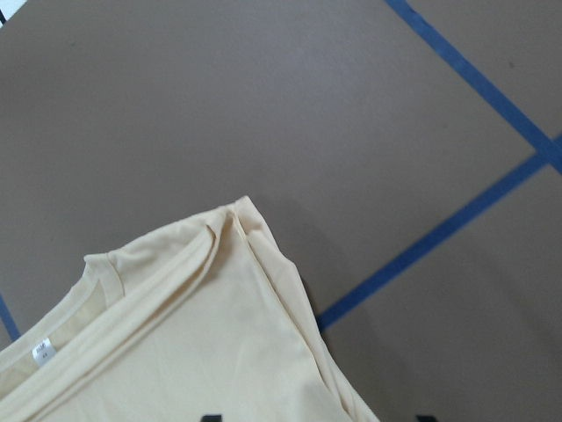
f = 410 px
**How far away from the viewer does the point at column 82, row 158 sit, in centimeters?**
I'd estimate 34 cm.

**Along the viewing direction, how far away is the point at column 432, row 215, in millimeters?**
Somewhere near 257 mm.

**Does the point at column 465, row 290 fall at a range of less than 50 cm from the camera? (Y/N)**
Y

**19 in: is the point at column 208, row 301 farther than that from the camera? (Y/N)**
N

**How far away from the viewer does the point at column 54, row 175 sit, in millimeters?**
Roughly 348 mm from the viewpoint.

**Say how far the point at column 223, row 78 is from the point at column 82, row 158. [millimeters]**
Approximately 139 mm.

